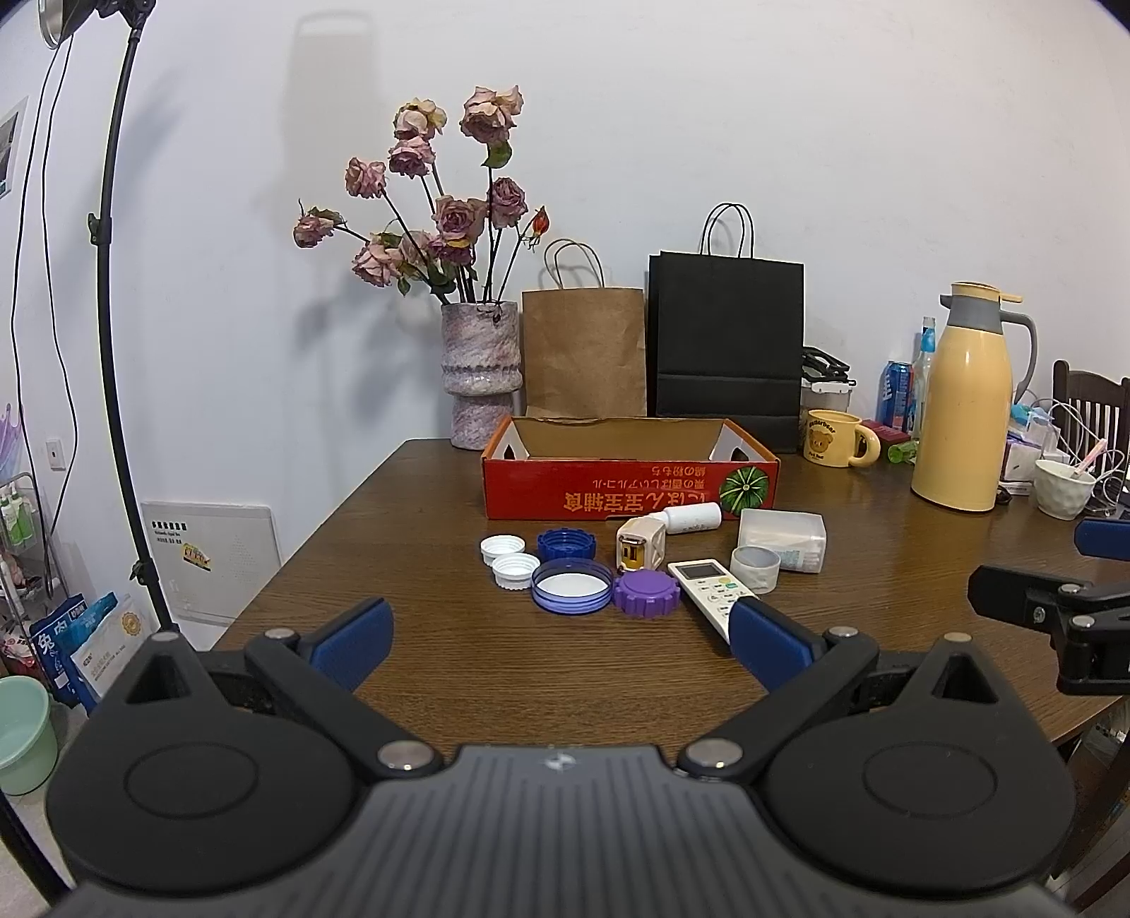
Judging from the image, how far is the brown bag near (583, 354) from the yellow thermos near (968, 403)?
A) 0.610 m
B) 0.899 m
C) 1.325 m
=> A
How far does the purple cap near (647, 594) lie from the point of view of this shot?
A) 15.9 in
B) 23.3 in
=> A
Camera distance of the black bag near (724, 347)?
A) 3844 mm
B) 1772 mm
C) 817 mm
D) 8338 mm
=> C
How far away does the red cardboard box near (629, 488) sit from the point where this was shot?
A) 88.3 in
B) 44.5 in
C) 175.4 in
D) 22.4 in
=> D
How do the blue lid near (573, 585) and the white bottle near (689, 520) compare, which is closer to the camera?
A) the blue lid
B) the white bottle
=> A
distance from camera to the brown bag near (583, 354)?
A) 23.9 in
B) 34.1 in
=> B
